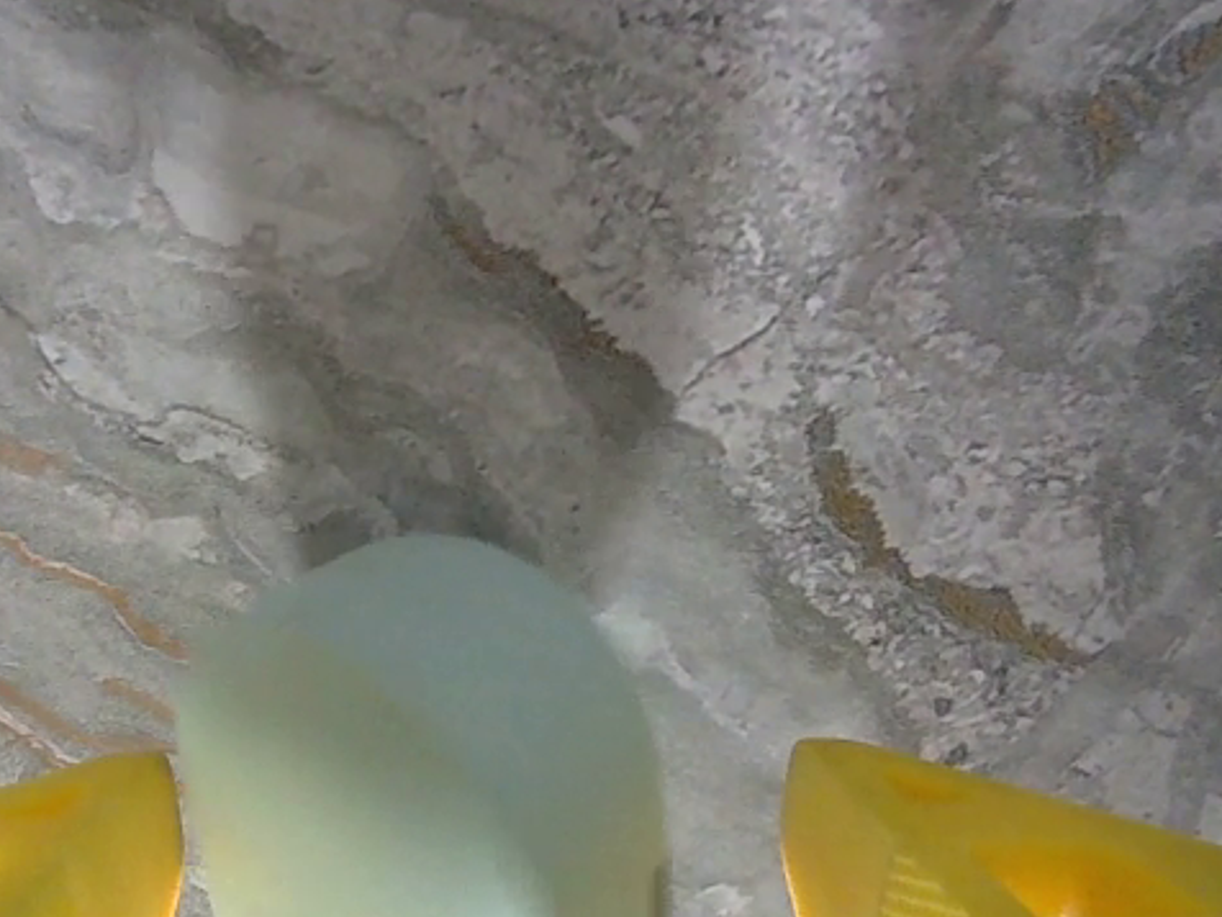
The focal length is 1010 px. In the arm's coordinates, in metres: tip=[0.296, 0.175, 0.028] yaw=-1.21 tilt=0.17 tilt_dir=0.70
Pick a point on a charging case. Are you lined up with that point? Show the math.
Charging case: pixel (430, 787)
Where the gripper would land: (481, 794)
Error right in the picture ≈ -0.003 m
Error up in the picture ≈ 0.008 m
Picture right, in the arm's axes = (cos(yaw), sin(yaw)) = (cos(-1.21), sin(-1.21)) = (0.353, -0.936)
Picture up, in the arm's axes = (-sin(yaw), cos(yaw)) = (0.936, 0.353)
Move = error right × picture right + error up × picture up = -0.003 × (0.353, -0.936) + 0.008 × (0.936, 0.353) = (0.006, 0.006) m
Target = tip + move = (0.296, 0.175) + (0.006, 0.006) = (0.302, 0.181) m
Distance to move = √(0.006² + 0.006²) = 0.008 m
Lined up (within 0.02 m)? 0.008 < 0.02, so yes
